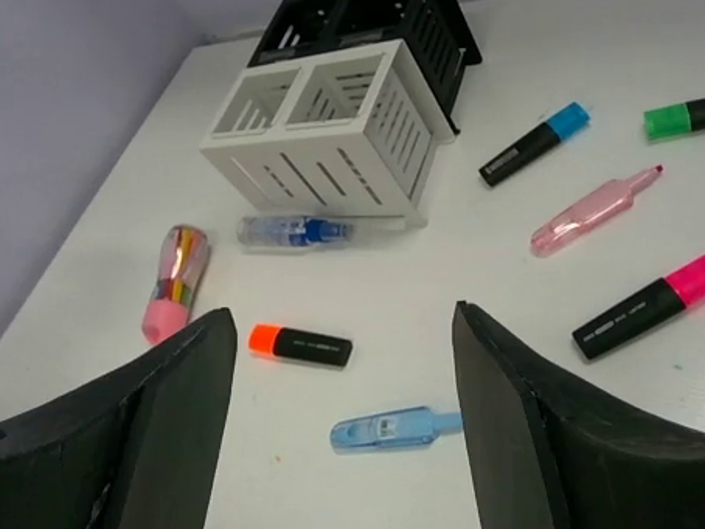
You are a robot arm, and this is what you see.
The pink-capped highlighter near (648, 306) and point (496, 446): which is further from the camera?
the pink-capped highlighter near (648, 306)
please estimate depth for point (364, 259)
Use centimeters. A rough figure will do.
around 58 centimeters
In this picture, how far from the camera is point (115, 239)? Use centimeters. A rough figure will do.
around 81 centimeters
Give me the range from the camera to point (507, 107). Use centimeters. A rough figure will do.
around 59 centimeters
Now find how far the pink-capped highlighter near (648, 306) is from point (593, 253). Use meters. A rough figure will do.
around 0.07 meters
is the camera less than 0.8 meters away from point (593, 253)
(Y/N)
Y
